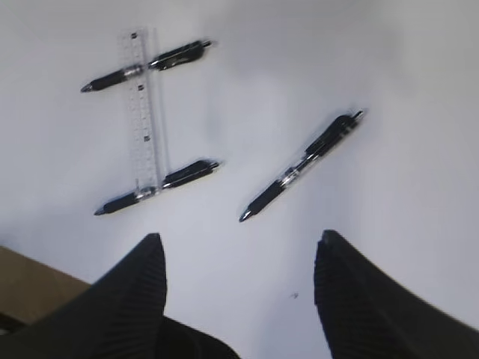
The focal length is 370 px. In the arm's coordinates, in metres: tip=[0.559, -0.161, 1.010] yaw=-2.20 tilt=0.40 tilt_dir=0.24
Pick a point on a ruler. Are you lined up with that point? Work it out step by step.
Ruler: pixel (143, 113)
Spot straight below the gripper: (306, 154)
Error right in the image ≈ -0.164 m
Error up in the image ≈ 0.034 m
Image right, in the arm's axes = (cos(yaw), sin(yaw)) = (cos(-2.20), sin(-2.20)) = (-0.589, -0.808)
Image up, in the arm's axes = (-sin(yaw), cos(yaw)) = (0.808, -0.589)
Move = error right · image right + error up · image up = -0.164 · (-0.589, -0.808) + 0.034 · (0.808, -0.589) = (0.124, 0.112) m
New position = tip + move = (0.559, -0.161) + (0.124, 0.112) = (0.683, -0.049) m
Length of the move = √(0.124² + 0.112²) = 0.167 m
Lined up (within 0.02 m)? 0.167 ≥ 0.02, so no
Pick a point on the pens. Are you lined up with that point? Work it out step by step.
Pens: pixel (299, 165)
Spot straight below the gripper: (306, 154)
Error right in the image ≈ -0.005 m
Error up in the image ≈ -0.010 m
Image right, in the arm's axes = (cos(yaw), sin(yaw)) = (cos(-2.20), sin(-2.20)) = (-0.589, -0.808)
Image up, in the arm's axes = (-sin(yaw), cos(yaw)) = (0.808, -0.589)
Move = error right · image right + error up · image up = -0.005 · (-0.589, -0.808) + (-0.010) · (0.808, -0.589) = (-0.005, 0.010) m
New position = tip + move = (0.559, -0.161) + (-0.005, 0.010) = (0.554, -0.151) m
Length of the move = √((-0.005)² + 0.010²) = 0.011 m
Lined up (within 0.02 m)? 0.011 < 0.02, so yes
